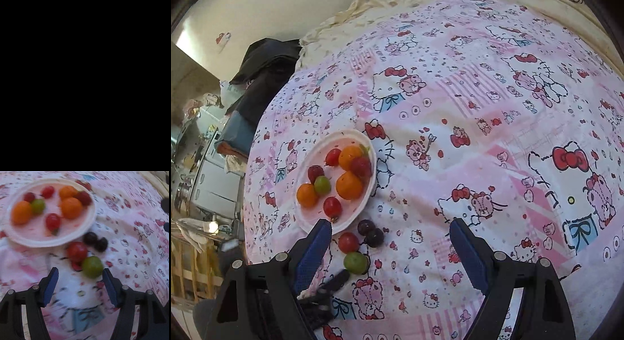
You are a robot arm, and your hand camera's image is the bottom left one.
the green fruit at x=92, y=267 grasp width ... 31 millimeters
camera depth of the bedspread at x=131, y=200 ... 226 millimeters
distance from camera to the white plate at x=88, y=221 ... 158 millimeters
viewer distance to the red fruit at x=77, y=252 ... 133 millimeters
